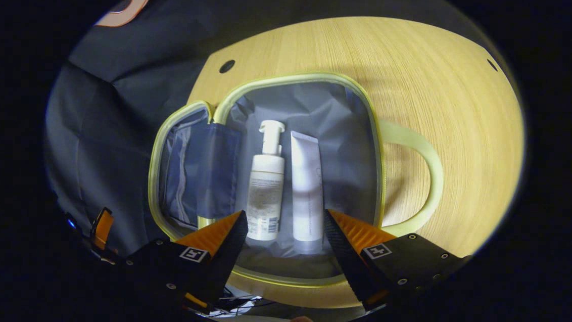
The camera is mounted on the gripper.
How wide is the white pump bottle @ x=265, y=185, for grasping purposes?
(A) 4 centimetres (B) 3 centimetres (C) 7 centimetres (D) 2 centimetres
-> A
Which of the small pale-green suitcase @ x=374, y=125 and the white tube @ x=306, y=192 is at the greater distance from the camera?
(A) the small pale-green suitcase (B) the white tube
-> B
